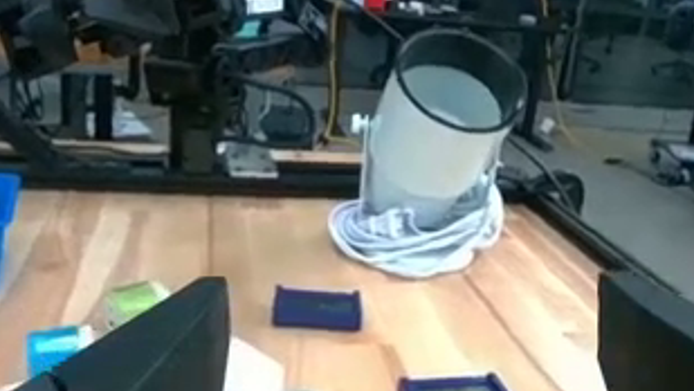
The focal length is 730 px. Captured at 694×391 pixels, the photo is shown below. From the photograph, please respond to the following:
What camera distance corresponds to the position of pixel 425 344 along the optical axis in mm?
502

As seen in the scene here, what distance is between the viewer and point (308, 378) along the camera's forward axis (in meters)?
0.449

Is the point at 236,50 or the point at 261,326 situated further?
the point at 236,50

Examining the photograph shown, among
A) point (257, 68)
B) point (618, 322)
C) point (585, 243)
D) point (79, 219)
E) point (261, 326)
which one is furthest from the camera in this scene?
point (257, 68)

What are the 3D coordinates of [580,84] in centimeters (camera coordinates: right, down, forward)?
(161.2, -76.8, 502.6)

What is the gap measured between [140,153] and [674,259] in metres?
2.748

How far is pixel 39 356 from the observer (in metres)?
0.403

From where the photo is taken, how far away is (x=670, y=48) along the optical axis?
15.448 feet

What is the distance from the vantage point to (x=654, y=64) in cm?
476.4

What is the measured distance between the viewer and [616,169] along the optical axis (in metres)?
4.275

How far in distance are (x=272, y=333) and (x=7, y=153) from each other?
0.400m

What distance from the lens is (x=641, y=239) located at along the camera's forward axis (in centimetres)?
318.9

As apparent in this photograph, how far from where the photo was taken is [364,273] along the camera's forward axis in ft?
1.992

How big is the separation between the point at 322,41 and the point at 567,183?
34.2 cm

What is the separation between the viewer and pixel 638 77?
15.741ft

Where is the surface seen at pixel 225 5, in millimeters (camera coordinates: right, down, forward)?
(-91, -142, 550)

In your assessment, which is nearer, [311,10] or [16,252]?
[16,252]

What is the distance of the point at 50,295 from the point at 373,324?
0.751ft

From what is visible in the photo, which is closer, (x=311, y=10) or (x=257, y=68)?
(x=257, y=68)

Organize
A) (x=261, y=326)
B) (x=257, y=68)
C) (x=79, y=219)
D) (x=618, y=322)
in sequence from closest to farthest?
(x=618, y=322), (x=261, y=326), (x=79, y=219), (x=257, y=68)

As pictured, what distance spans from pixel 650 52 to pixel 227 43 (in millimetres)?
4604

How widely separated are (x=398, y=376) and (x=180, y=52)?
38.4 cm

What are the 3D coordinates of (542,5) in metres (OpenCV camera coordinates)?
(1.230, -1.195, 4.586)
